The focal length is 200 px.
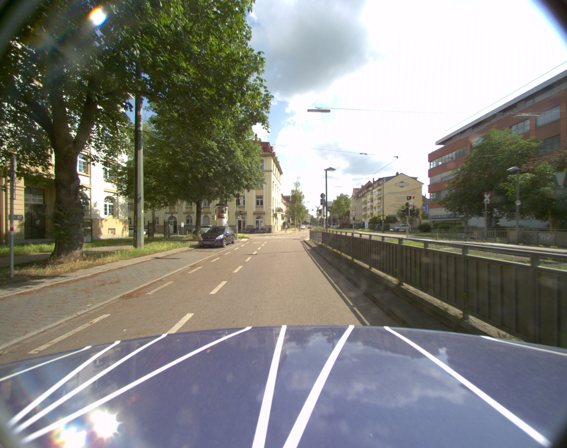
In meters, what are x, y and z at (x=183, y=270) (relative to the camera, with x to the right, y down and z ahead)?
(-3.82, 1.67, 7.55)

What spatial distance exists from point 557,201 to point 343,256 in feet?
64.4

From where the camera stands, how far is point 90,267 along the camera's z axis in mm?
7268

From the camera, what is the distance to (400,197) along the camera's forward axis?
209ft

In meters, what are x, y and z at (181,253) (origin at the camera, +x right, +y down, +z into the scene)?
(-5.90, 1.54, 11.37)

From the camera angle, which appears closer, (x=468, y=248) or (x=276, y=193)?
(x=468, y=248)

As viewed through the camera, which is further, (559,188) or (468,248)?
(468,248)

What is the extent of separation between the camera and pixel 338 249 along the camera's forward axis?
8.56 meters

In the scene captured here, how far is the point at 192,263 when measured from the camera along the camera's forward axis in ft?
28.8

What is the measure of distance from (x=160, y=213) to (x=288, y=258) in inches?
1608

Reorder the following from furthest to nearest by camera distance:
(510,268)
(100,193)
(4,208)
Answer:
(100,193) > (4,208) > (510,268)

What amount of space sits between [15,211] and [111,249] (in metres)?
8.88

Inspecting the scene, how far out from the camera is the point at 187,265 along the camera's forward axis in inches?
331

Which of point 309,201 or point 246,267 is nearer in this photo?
point 246,267

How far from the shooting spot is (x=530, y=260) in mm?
8616

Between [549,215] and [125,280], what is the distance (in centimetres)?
2951

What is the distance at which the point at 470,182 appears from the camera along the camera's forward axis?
2752 centimetres

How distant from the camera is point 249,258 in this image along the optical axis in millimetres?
10029

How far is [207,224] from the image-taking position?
131 ft

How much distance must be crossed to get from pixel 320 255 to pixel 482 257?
25.6 feet

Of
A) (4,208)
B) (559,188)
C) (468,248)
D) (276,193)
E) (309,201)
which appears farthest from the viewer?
(309,201)

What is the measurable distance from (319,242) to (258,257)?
4976 millimetres

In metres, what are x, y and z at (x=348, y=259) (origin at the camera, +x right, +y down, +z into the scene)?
(2.25, 1.17, 6.98)
